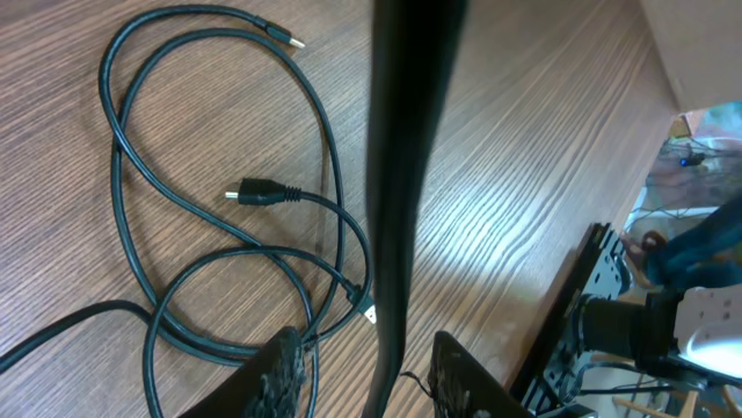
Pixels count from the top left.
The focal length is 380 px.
The along-axis distance from the fingertips to the small plug near (261,192) works out to 16.6 cm.
